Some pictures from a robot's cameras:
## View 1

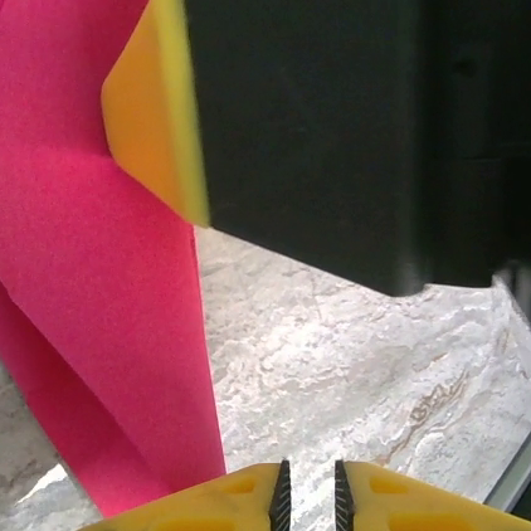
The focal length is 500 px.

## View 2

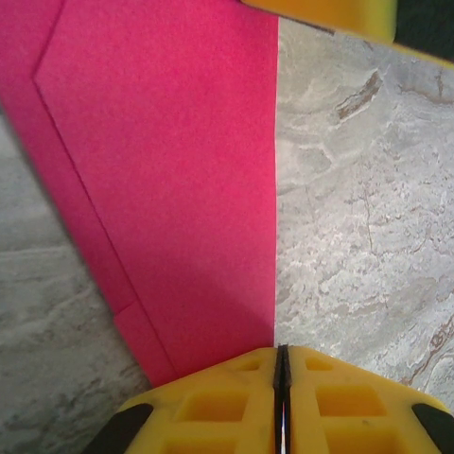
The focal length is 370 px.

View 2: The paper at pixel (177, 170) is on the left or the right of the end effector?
Left

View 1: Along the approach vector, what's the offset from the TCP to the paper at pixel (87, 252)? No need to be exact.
1 inch

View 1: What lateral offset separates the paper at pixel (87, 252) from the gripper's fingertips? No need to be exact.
Left 2 inches

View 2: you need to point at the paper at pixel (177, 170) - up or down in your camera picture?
Up

